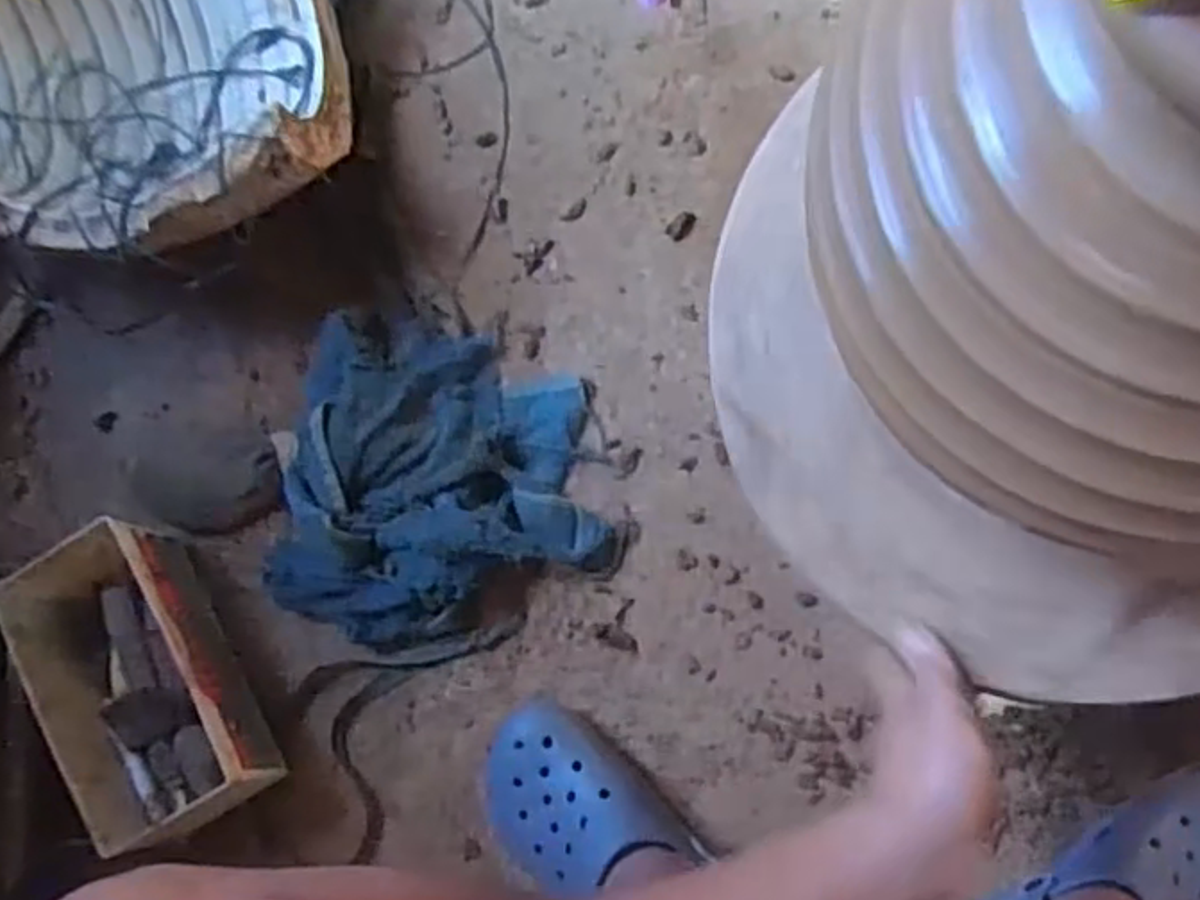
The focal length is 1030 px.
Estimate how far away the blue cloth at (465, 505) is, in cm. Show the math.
Opposite edges: (270, 549), (623, 549)
Real size ≈ 28.5 cm
Size in the image = 623 - 270 = 353 px
Depth = focal length · real size / size in the image = 1030 · 28.5 / 353 = 83.2 cm
